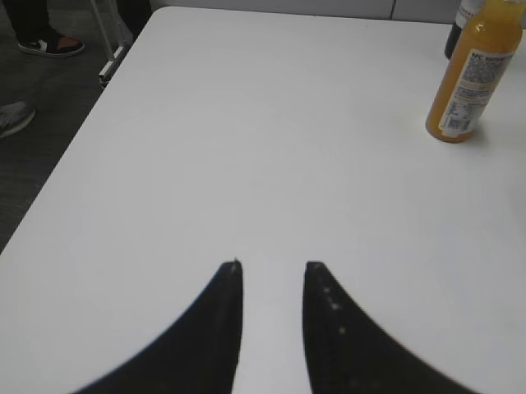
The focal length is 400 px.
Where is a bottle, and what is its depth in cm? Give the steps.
Position in the image: (491, 34)
Edge pixels: (453, 54), (500, 78)
Apparent size = sqrt((500 - 453)**2 + (78 - 54)**2) = 53 px
Actual size ~ 5.2 cm
Distance = focal length * actual size / apparent size = 400 * 5.2 / 53 = 39.2 cm
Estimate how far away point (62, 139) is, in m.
1.538
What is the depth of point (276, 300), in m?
0.366
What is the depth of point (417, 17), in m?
0.657
